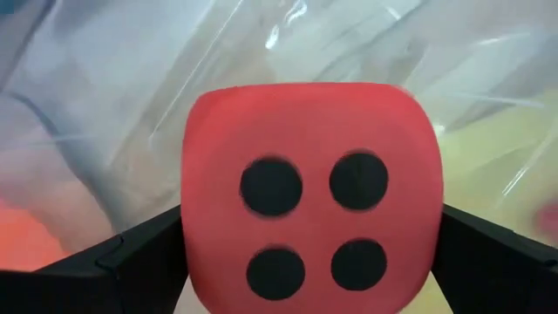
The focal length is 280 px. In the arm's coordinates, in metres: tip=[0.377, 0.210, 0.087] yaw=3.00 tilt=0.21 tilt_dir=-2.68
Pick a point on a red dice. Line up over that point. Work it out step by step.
Red dice: at (312, 193)
Spot straight below the gripper: (307, 209)
Error right in the picture ≈ -0.007 m
Error up in the picture ≈ 0.017 m
Picture right, in the arm's axes = (cos(yaw), sin(yaw)) = (cos(3.00), sin(3.00)) = (-0.990, 0.141)
Picture up, in the arm's axes = (-sin(yaw), cos(yaw)) = (-0.141, -0.990)
Move = error right × picture right + error up × picture up = -0.007 × (-0.990, 0.141) + 0.017 × (-0.141, -0.990) = (0.005, -0.018) m
Target = tip + move = (0.377, 0.210) + (0.005, -0.018) = (0.382, 0.192) m
Length of the move = √(0.005² + (-0.018)²) = 0.019 m
Already lined up (within 0.02 m)? 0.019 < 0.02, so yes
